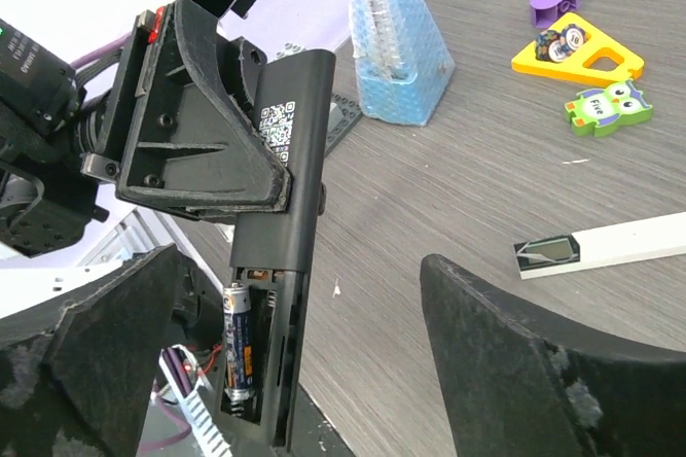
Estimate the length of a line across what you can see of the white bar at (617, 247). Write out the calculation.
Actual size: about 3.4 cm
Endpoints: (614, 226), (620, 263)
Size in the image = sqrt((620 - 614)^2 + (263 - 226)^2) = 37 px
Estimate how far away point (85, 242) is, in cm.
74.9
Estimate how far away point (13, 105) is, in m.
0.240
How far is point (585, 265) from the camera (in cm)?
40.3
